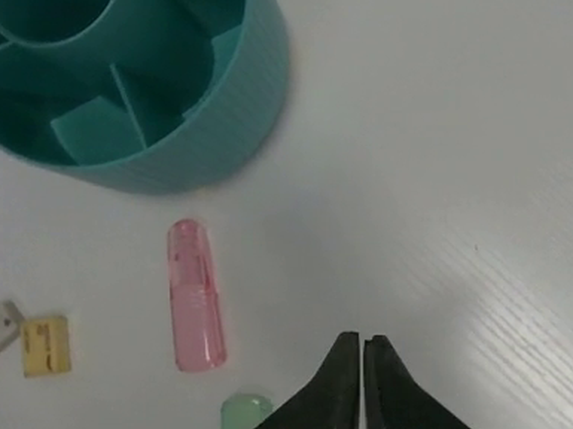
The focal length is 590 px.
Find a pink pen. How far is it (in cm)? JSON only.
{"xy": [197, 315], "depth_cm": 32.1}
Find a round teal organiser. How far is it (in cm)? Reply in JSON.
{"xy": [113, 39], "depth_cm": 23.9}
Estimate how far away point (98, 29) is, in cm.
22.8
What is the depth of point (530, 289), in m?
0.31
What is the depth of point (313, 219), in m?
0.33
